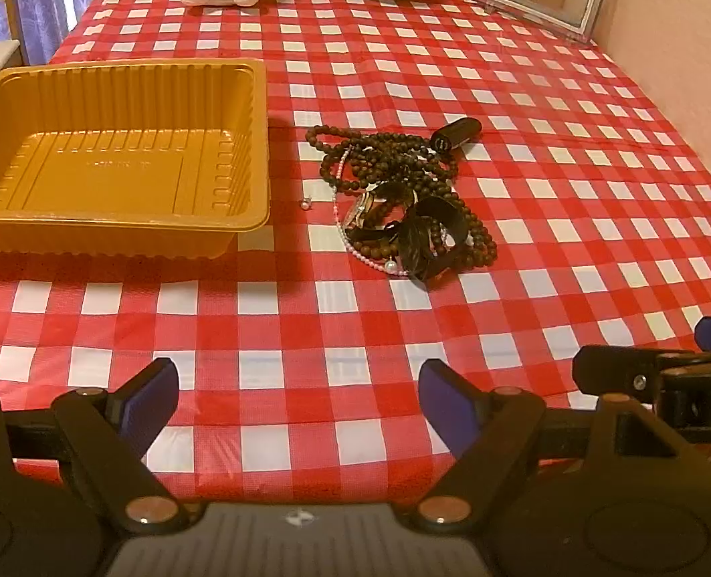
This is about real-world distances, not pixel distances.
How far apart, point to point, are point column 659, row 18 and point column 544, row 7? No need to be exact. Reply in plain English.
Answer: distance from point column 659, row 18 to point column 544, row 7 is roughly 204 millimetres
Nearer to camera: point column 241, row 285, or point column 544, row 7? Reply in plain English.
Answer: Of point column 241, row 285 and point column 544, row 7, the shallower in depth is point column 241, row 285.
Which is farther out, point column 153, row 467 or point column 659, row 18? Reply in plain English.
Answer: Comparing point column 659, row 18 and point column 153, row 467, the more distant object is point column 659, row 18.
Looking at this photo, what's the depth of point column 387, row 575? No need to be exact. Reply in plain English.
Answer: Point column 387, row 575 sits 51 millimetres from the camera.
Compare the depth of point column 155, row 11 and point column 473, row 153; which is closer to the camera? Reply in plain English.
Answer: Of point column 155, row 11 and point column 473, row 153, the camera is closer to point column 473, row 153.
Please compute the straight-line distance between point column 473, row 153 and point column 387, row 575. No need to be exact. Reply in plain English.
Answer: The actual distance between point column 473, row 153 and point column 387, row 575 is close to 468 millimetres.
